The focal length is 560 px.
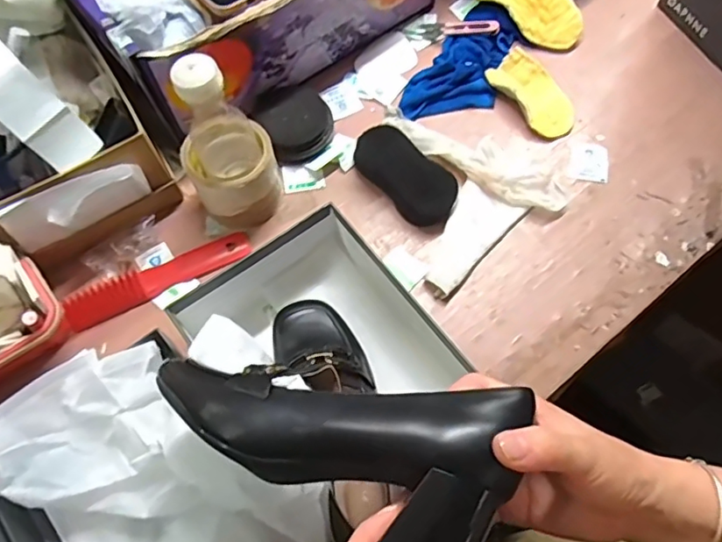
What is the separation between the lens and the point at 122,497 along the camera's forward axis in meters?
0.472

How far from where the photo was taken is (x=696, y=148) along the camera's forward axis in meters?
0.633

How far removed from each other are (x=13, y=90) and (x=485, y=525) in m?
0.529

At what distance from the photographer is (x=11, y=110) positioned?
1.709 ft

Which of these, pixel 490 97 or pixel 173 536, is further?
pixel 490 97

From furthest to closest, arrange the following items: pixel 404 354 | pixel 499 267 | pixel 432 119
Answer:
pixel 432 119, pixel 499 267, pixel 404 354

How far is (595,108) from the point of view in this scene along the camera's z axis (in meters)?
0.670

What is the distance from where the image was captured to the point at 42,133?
0.536 meters

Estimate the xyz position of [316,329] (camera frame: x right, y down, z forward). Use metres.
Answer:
(-0.040, 0.053, 0.514)

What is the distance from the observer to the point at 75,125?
1.781 feet

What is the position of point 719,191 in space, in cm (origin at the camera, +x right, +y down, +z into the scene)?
(40.1, -8.9, 60.2)

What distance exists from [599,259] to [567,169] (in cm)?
11.6

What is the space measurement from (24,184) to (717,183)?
2.434 feet

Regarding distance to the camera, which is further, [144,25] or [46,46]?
[46,46]

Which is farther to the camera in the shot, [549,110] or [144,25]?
[549,110]

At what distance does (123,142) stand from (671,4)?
2.270ft

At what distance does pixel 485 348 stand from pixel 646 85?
0.410 metres

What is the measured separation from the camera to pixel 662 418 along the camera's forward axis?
1337 mm

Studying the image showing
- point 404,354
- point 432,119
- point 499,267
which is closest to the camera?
point 404,354

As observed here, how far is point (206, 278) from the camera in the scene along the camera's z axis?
1.960ft

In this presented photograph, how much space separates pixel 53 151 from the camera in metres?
0.541

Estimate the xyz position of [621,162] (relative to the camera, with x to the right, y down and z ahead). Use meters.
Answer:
(0.305, -0.126, 0.636)

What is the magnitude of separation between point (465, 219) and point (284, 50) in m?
0.278
